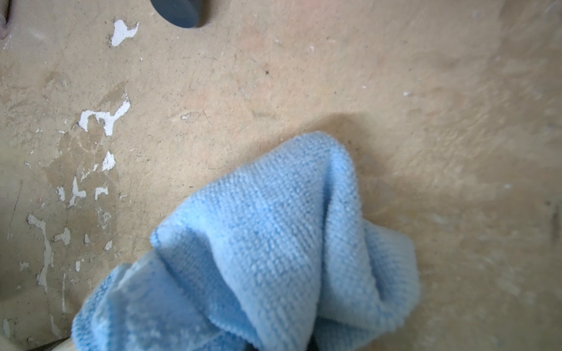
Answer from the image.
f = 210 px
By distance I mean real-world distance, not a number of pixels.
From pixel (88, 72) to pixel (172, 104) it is eleven centimetres.
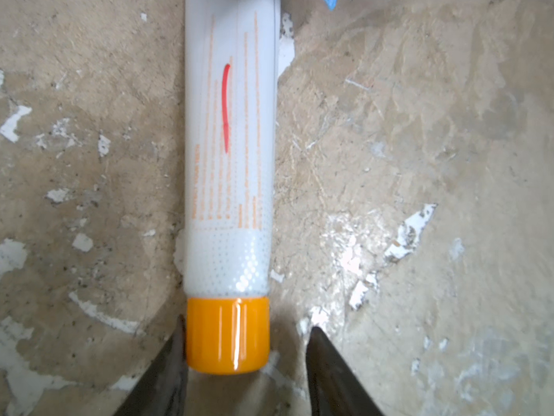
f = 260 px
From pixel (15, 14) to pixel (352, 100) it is seventeen centimetres.
